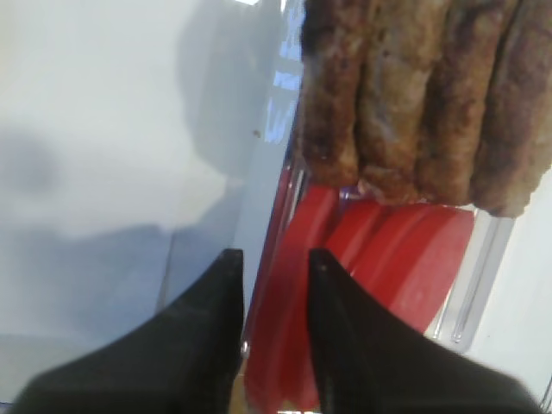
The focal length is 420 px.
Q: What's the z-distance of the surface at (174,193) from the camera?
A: ~17 cm.
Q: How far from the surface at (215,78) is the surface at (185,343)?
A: ~12 cm.
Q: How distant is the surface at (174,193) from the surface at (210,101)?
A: ~4 cm.
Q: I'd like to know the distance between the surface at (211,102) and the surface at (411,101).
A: ~9 cm.
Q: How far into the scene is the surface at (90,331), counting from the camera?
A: ~18 cm.
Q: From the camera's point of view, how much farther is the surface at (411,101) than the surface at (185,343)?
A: ~4 cm.
